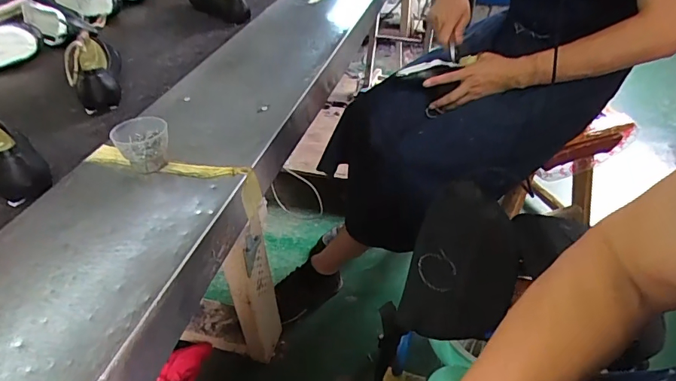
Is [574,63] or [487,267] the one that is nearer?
[487,267]

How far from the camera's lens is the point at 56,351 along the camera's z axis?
37.8 centimetres

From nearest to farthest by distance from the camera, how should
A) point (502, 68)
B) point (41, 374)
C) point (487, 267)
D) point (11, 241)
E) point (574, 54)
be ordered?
1. point (41, 374)
2. point (11, 241)
3. point (487, 267)
4. point (574, 54)
5. point (502, 68)

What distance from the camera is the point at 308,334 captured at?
1.153 meters

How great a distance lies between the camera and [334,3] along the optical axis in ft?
3.769

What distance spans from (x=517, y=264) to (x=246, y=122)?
1.506ft

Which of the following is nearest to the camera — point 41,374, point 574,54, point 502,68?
point 41,374

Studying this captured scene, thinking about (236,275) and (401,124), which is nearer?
(236,275)

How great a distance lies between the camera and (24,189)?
57.7cm

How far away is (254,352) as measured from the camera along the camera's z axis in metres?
1.052

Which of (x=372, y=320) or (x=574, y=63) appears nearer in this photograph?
(x=574, y=63)

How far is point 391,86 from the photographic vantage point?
3.356 ft

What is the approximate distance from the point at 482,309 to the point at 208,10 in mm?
1005

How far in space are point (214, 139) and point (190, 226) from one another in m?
0.169

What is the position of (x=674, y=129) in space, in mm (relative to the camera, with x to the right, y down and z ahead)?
(1469, -264, 1968)

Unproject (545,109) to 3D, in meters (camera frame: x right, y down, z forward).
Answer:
(0.423, -0.165, 0.921)

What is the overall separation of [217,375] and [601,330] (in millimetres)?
907

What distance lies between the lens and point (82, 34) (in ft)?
2.493

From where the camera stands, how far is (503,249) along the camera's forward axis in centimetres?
70.2

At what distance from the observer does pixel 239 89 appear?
70.9 cm

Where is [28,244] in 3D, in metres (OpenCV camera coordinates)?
(-0.320, 0.056, 0.466)

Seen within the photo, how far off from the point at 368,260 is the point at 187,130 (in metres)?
0.802

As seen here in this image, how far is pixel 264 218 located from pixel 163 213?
97.2 centimetres
